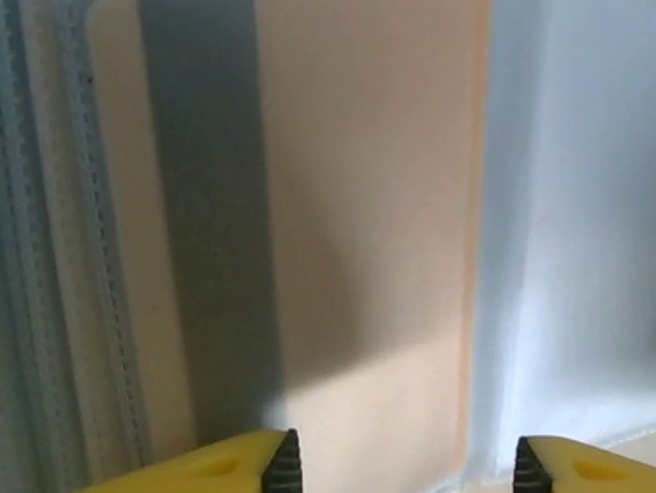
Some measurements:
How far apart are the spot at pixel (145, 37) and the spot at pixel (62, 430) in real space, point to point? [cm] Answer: 4.6 centimeters
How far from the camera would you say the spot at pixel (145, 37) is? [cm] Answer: 7.3 centimeters
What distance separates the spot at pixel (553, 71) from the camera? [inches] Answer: 4.0 inches
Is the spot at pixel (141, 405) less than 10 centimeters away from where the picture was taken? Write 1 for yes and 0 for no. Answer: 1
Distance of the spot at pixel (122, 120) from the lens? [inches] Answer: 2.9 inches
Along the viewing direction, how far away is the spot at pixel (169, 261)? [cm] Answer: 8.2 centimeters
